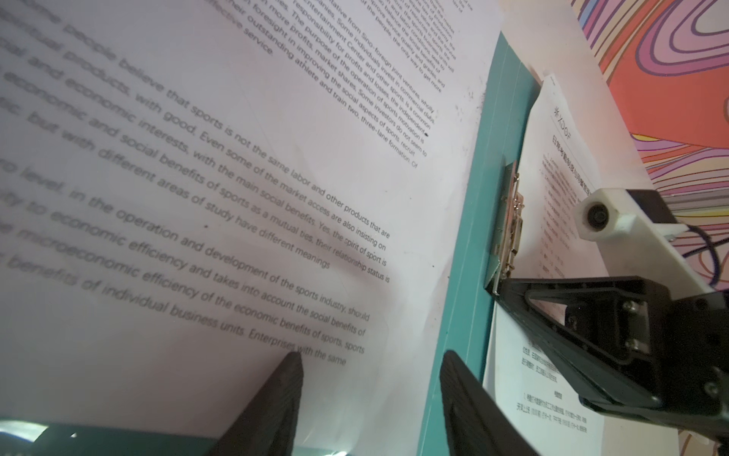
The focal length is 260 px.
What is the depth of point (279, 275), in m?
0.10
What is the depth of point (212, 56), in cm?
9.1
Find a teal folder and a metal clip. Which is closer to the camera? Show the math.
Teal folder: at (512, 87), depth: about 21.9 cm
Metal clip: at (507, 231), depth: about 18.0 cm
Compare the depths: 18.0 < 21.9
Answer: metal clip
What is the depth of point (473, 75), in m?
0.19
